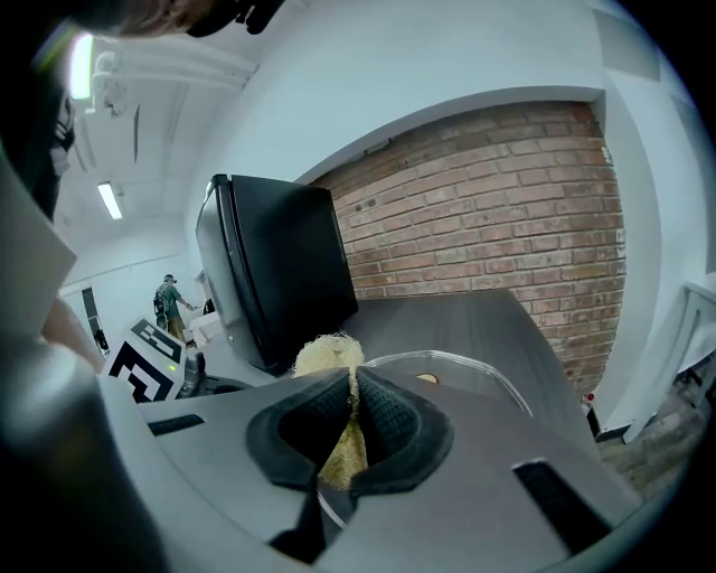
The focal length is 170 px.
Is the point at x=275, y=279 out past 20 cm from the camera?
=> Yes.
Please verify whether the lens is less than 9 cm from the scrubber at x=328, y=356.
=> No.
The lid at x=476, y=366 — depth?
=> 24.3 cm.
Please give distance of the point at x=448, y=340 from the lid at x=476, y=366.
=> 10.4 cm.
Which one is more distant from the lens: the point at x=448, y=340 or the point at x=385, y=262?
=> The point at x=385, y=262.
